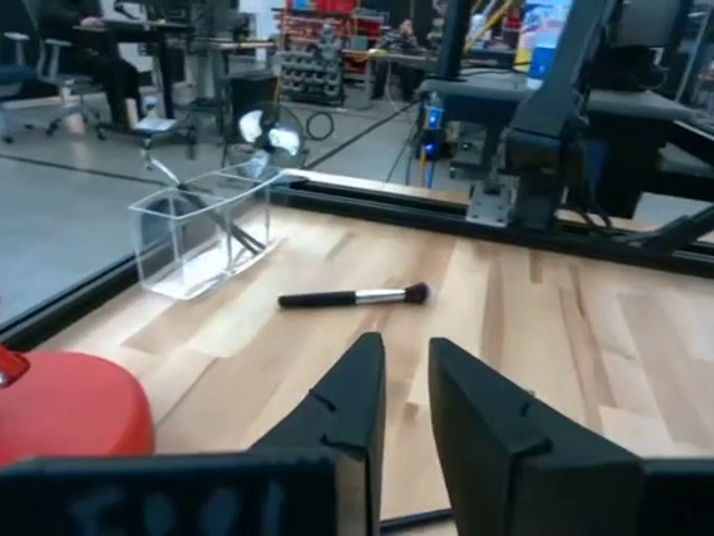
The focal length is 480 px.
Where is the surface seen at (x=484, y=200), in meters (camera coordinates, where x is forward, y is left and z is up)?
(0.650, -0.173, 0.092)

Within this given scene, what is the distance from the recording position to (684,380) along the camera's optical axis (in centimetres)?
36.7

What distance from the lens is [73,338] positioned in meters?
0.370

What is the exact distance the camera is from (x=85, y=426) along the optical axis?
9.74 inches

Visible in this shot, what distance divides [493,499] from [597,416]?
30.4 centimetres

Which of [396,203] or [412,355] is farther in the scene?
[396,203]

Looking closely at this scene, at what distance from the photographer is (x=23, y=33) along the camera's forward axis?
12.183ft

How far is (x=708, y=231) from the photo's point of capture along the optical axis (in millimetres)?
517

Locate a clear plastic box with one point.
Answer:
(206, 225)

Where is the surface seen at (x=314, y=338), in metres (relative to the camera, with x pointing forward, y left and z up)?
(0.387, 0.034, -0.057)

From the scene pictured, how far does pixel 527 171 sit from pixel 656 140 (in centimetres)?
38.9

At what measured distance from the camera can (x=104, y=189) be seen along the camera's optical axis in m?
3.017

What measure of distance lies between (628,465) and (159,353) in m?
0.364

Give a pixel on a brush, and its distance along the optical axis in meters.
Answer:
[353, 298], 0.435 meters

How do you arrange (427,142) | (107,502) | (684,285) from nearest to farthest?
(107,502) → (684,285) → (427,142)

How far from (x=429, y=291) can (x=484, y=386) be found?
0.369m

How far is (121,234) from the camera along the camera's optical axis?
2450 mm

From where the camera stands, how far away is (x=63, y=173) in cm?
323.7

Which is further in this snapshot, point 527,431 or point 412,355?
point 412,355
